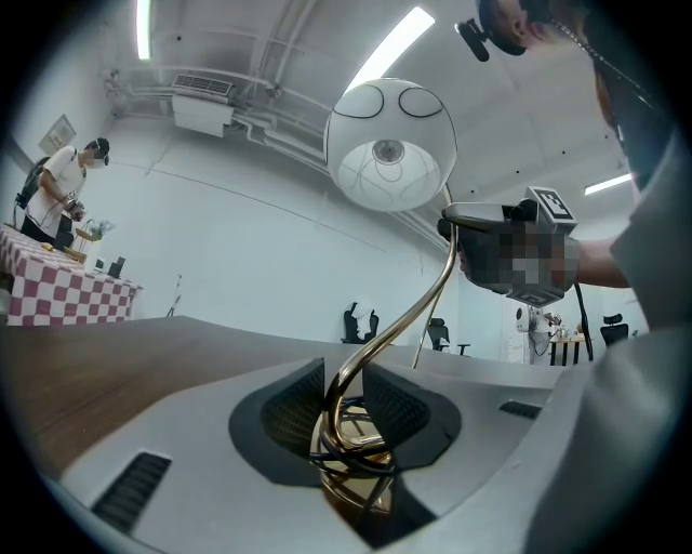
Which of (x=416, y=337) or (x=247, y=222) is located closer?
(x=247, y=222)

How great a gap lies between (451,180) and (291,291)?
3.531 meters

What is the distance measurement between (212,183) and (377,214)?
2.637 m

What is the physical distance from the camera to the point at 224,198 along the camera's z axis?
163.5 cm

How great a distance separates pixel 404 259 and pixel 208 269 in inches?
123.38

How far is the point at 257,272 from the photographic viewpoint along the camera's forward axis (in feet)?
5.838

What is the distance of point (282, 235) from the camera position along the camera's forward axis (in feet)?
6.479

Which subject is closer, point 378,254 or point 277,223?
point 277,223

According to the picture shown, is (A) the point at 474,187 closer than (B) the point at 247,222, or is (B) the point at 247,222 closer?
(B) the point at 247,222

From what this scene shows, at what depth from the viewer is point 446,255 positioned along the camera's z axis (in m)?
4.027

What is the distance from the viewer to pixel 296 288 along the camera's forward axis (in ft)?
6.535

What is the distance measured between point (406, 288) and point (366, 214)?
5.079ft

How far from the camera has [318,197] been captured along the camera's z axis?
2300 mm

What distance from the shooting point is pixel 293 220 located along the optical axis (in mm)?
2072

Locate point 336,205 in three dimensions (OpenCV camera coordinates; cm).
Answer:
(-13.5, -113.9, 244.3)

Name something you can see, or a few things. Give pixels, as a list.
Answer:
- stem (423, 301)
- shade (391, 143)

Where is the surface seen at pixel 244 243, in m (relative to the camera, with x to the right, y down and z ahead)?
(-1.187, -0.394, 1.735)

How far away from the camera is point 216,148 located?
1.576 meters
